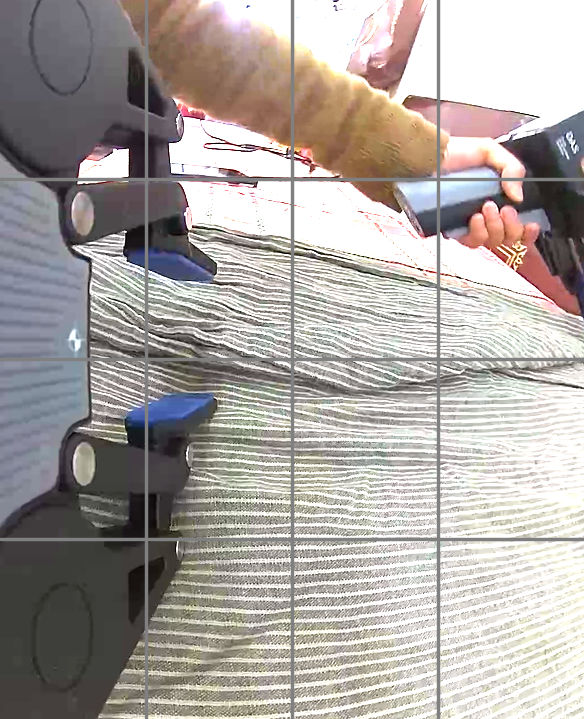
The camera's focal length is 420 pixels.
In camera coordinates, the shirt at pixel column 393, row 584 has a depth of 108 millimeters.
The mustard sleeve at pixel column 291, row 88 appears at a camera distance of 253 millimeters.
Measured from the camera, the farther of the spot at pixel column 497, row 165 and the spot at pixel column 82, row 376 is the spot at pixel column 497, row 165.
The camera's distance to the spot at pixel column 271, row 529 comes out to 116 millimeters.
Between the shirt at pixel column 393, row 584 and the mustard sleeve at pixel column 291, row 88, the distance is 292 millimeters.
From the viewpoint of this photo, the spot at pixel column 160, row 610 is 88 millimeters away.
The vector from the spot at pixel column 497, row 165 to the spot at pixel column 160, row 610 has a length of 302 millimeters.
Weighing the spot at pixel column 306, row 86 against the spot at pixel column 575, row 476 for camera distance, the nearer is the spot at pixel column 575, row 476.
